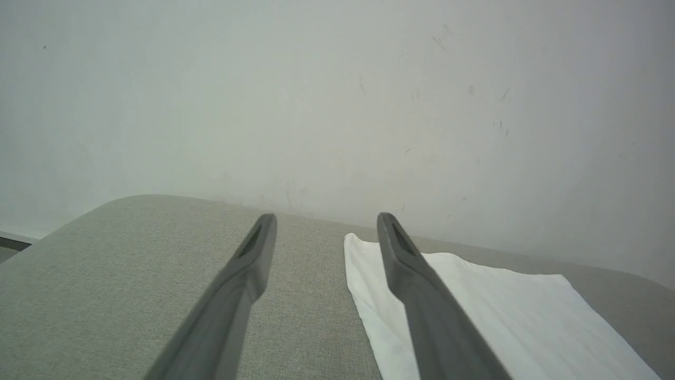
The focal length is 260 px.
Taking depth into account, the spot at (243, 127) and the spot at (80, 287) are 37.4 cm apart.
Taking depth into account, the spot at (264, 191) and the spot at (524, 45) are 58.7 cm apart.
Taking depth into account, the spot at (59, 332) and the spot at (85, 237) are 16.1 cm apart.
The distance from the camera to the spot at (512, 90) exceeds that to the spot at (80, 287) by 22.4 cm.
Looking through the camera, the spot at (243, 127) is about 54.4 cm away.
